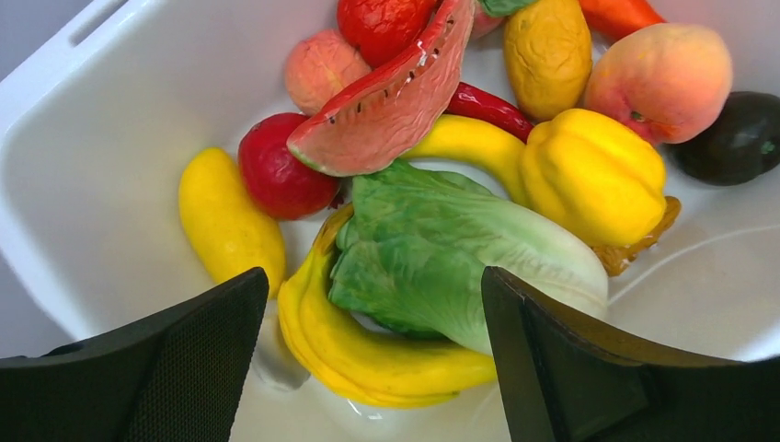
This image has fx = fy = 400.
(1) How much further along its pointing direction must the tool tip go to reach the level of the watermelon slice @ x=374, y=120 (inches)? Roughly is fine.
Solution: Roughly 5 in.
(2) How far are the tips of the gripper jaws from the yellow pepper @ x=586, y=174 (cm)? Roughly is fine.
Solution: Close to 16 cm.
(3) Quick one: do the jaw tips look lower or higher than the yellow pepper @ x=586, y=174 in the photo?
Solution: In the photo, the jaw tips appear lower than the yellow pepper @ x=586, y=174.
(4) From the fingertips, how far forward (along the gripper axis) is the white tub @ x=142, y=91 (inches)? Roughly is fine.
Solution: 5 in forward.
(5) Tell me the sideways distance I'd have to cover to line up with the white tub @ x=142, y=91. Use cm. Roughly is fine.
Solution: 13 cm to the left.
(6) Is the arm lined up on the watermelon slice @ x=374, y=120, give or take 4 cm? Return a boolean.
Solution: True
